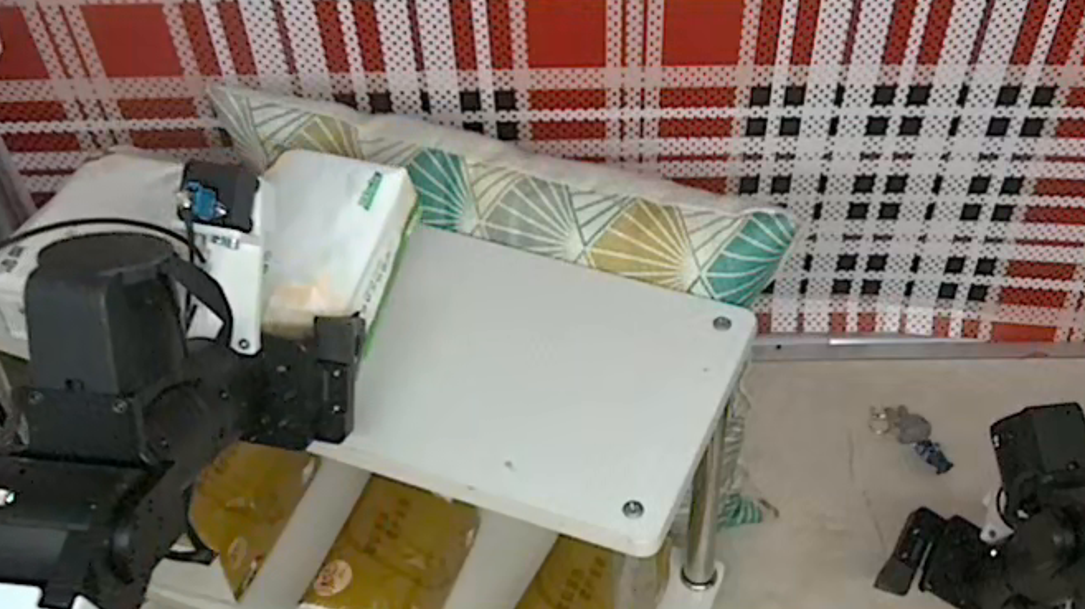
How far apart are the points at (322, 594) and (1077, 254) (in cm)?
81.0
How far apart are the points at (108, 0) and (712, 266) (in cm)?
56.8
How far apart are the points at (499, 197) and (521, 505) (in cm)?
25.2
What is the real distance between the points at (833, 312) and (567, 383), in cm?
61.3
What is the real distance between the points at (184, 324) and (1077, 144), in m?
0.874
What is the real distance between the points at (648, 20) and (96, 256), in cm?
61.9
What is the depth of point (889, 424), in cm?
116.9
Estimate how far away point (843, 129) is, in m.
1.107
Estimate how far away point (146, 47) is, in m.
1.010
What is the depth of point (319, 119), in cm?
85.0
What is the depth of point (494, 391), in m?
0.731
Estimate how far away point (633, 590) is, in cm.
72.6
